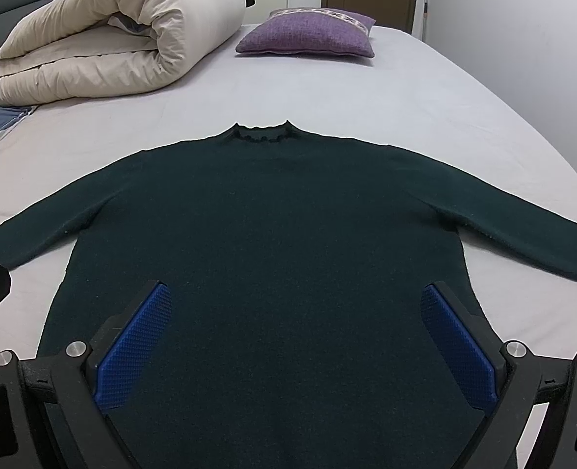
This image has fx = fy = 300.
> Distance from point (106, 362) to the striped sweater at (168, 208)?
This image doesn't seem to have a striped sweater in it.
> is there a dark green long-sleeved sweater here
Reply YES or NO.
YES
